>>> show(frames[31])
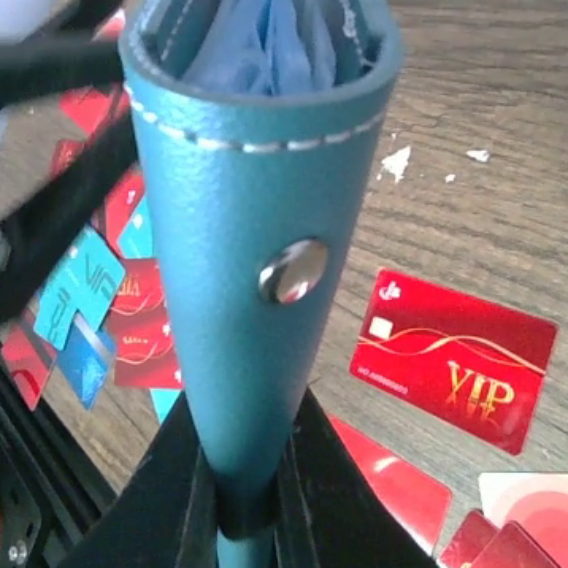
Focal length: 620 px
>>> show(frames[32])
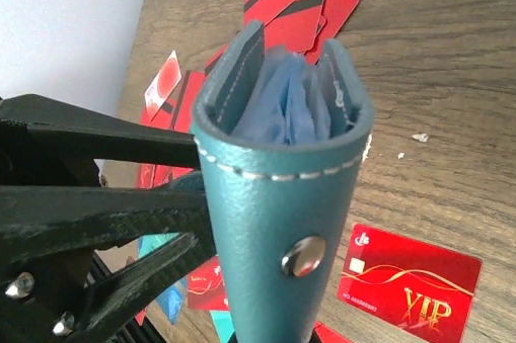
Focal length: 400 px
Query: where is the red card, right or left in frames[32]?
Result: right
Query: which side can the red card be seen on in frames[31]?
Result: right
